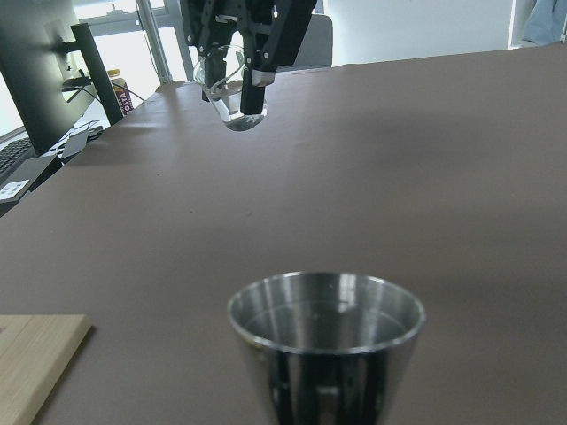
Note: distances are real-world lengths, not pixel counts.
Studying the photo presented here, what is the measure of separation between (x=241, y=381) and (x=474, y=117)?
26.29 inches

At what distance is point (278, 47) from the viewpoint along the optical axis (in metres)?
0.31

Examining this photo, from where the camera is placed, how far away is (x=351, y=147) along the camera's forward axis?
743 mm

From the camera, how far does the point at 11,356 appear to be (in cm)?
40.2

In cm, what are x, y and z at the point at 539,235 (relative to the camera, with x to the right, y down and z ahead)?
(29.6, 2.3, 47.7)

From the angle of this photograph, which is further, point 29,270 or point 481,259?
point 29,270

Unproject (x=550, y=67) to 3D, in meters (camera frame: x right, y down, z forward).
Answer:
(0.630, -0.348, 0.969)

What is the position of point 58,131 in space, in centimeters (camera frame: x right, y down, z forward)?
(-50.1, -18.6, 91.6)

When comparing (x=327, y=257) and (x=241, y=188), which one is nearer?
(x=327, y=257)

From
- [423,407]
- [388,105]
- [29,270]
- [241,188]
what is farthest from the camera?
[388,105]

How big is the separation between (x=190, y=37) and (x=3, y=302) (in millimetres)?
395

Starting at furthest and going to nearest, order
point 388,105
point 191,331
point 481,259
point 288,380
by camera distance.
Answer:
point 388,105 > point 481,259 > point 191,331 > point 288,380

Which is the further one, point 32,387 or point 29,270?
point 29,270

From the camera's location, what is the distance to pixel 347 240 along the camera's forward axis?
1.691ft

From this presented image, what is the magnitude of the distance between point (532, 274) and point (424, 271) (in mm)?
107

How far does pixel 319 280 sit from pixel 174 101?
1.12 metres

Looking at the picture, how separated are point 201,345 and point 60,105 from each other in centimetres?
78.0

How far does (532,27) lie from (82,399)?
7.908 ft

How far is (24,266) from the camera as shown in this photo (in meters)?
0.56

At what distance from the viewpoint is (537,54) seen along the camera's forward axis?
1.07 m

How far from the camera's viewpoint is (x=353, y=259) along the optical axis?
1.585 ft

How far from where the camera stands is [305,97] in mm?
1020

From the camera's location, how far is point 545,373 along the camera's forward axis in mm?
334
